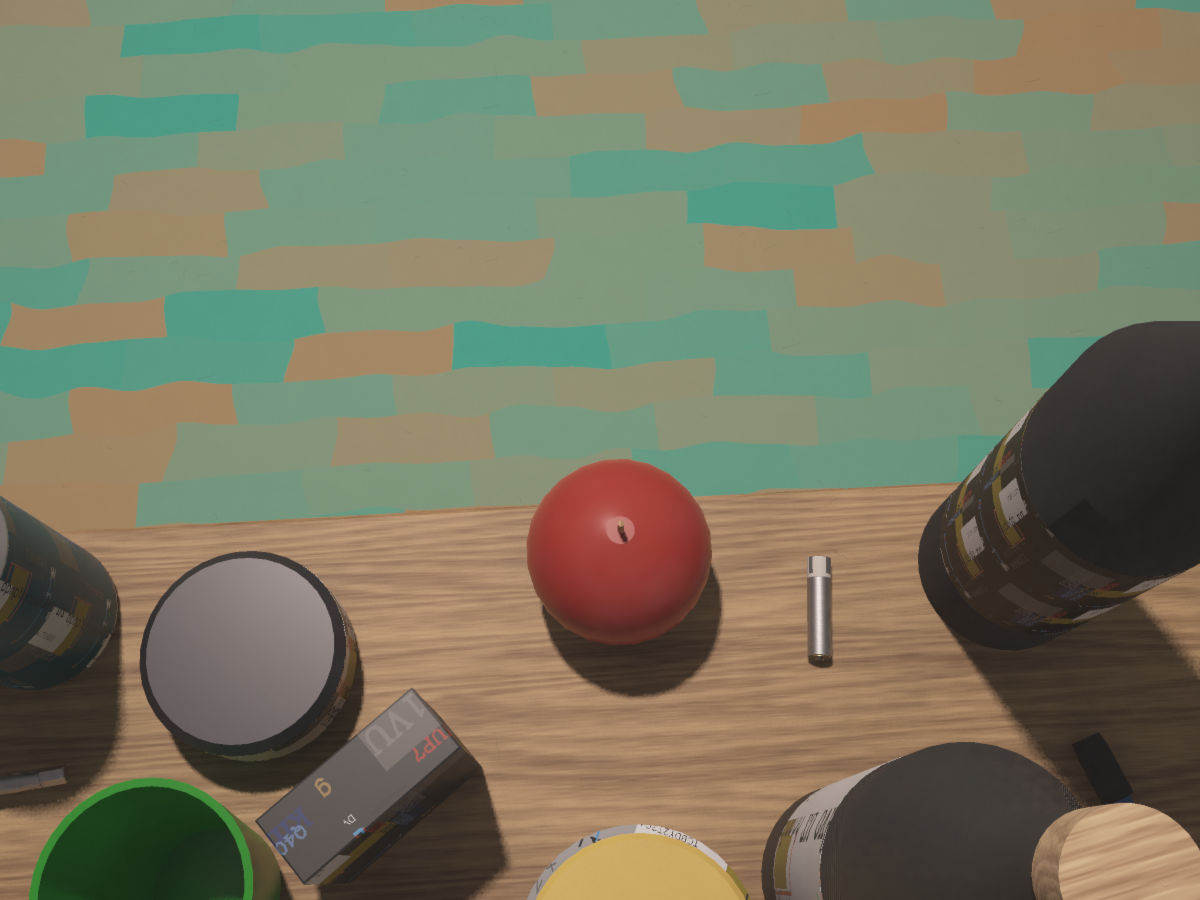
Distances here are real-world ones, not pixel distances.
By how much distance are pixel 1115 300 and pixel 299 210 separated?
0.879 metres

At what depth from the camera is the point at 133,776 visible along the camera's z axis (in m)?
0.560

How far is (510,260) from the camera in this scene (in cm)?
141.2

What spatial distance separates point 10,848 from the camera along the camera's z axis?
1.807 ft

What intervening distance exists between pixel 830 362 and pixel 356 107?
23.45 inches

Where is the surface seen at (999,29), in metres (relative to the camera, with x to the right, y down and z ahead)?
(0.455, -0.479, 1.503)

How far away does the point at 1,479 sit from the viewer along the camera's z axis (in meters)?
1.335

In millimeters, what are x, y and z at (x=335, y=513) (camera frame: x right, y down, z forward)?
(-266, 64, 1325)

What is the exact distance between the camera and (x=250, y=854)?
0.463 metres

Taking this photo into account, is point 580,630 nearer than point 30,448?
Yes

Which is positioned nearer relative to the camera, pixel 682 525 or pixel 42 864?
pixel 42 864

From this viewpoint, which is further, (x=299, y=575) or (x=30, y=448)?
(x=30, y=448)

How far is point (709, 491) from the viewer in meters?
1.334

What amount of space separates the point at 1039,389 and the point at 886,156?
0.308m

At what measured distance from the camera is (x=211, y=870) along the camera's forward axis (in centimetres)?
54.5

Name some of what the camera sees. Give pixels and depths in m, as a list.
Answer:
- battery [819,608]: 0.573 m
- can [248,657]: 0.541 m

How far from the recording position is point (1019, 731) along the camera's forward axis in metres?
0.567

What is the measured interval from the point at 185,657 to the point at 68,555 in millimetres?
62
